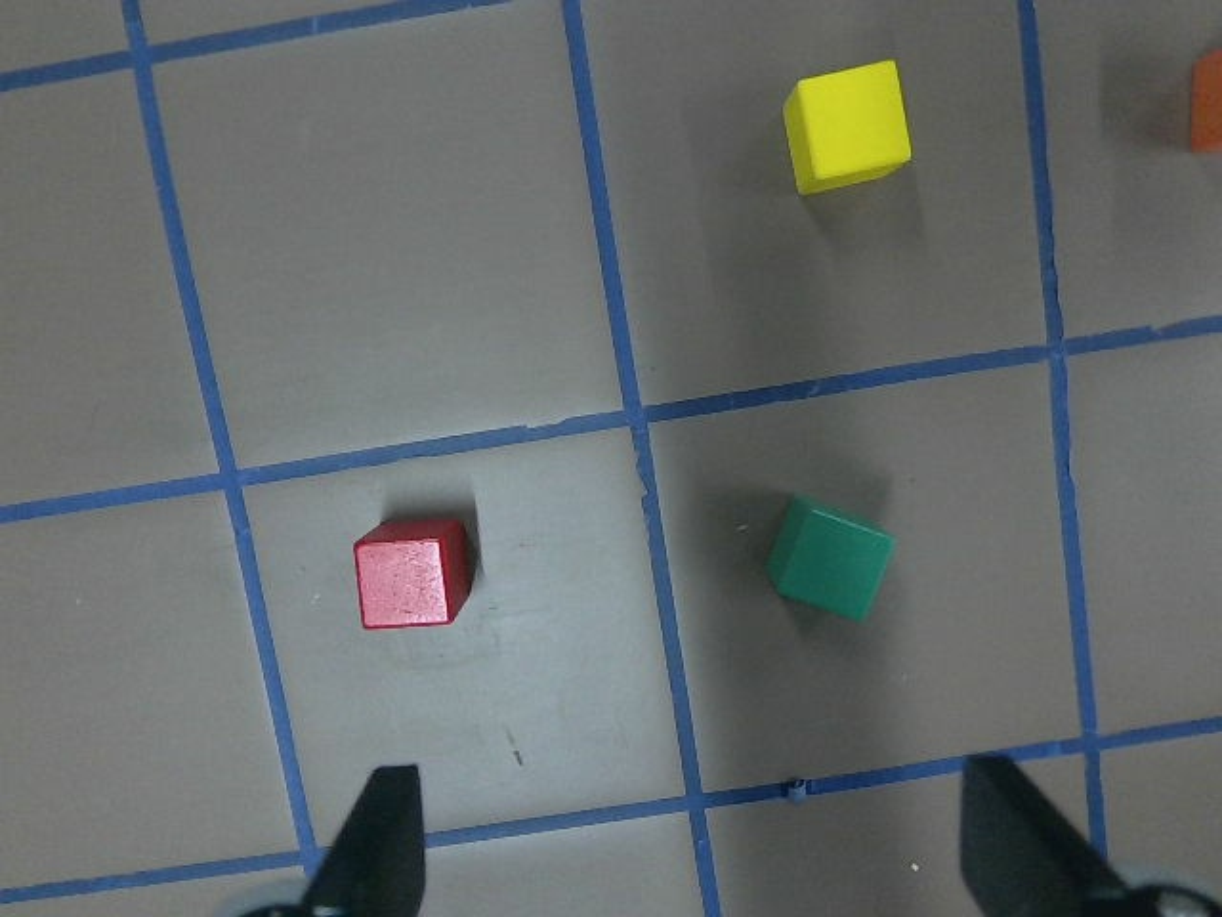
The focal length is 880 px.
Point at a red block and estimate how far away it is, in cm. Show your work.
Position in the image: (413, 572)
Edge pixels: (357, 577), (468, 570)
Size in the image = sqrt((468 - 357)**2 + (577 - 570)**2) = 111 px
Real size ~ 6.3 cm
Distance = focal length * real size / size in the image = 880 * 6.3 / 111 = 49.9 cm
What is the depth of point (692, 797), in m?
0.537
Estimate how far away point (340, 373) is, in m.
0.505
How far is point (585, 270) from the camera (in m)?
0.496
